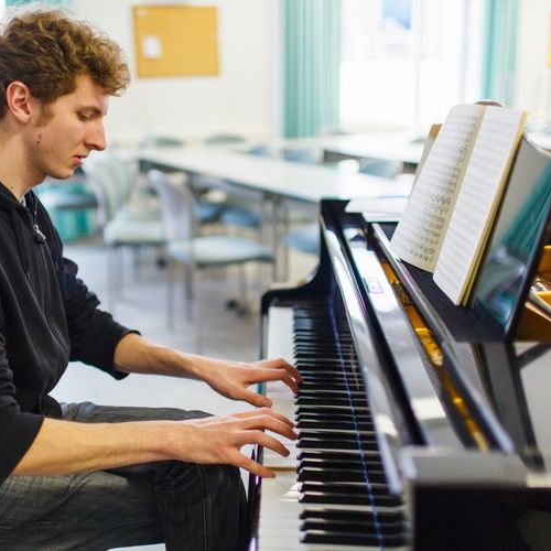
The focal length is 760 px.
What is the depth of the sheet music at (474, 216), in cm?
114.5
